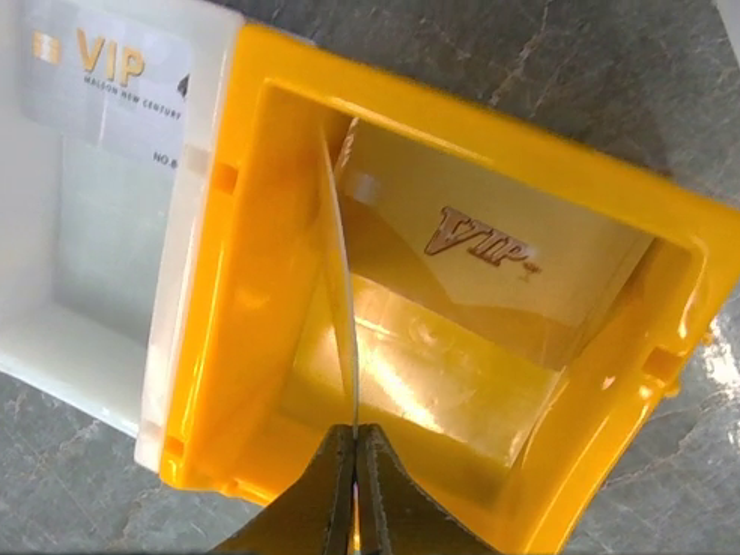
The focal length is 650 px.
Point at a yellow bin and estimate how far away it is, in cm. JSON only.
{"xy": [500, 331], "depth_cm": 20.2}
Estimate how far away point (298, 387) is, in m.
0.27
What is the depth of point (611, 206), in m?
0.13
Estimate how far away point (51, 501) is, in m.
0.38
